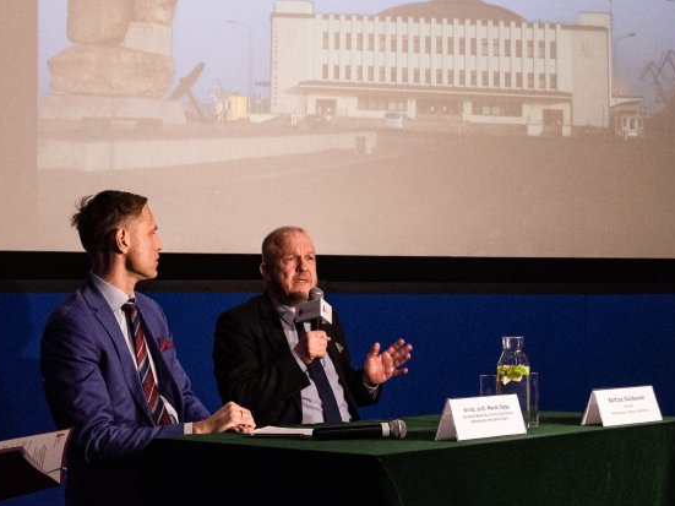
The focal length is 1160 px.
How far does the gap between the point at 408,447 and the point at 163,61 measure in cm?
284

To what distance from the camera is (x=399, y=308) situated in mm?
5061

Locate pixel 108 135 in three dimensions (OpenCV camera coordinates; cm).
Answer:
(-92, -47, 459)

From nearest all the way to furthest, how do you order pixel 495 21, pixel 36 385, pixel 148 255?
pixel 148 255 → pixel 36 385 → pixel 495 21

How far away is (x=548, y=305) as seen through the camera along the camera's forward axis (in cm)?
535

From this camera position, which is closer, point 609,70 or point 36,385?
point 36,385

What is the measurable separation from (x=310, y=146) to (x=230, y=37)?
0.57 m

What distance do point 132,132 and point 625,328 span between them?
2.50 meters

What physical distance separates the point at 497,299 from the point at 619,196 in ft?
2.56

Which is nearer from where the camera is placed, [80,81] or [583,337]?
[80,81]

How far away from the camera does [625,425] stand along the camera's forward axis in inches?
109

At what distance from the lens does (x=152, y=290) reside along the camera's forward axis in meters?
4.66

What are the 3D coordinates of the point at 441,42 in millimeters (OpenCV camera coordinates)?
(462, -938, 5179)

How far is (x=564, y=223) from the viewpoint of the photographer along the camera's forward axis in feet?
17.6

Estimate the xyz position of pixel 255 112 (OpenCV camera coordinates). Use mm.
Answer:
(-344, -592, 4844)

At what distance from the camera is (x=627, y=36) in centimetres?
553

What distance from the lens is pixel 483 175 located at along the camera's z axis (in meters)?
5.23

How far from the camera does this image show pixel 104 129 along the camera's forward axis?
15.0 ft

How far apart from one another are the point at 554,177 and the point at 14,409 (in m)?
2.59

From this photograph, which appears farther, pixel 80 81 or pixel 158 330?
pixel 80 81

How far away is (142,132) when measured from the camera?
4.64m

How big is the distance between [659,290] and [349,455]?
3819 millimetres

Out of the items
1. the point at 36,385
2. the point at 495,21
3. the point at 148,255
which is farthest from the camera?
the point at 495,21
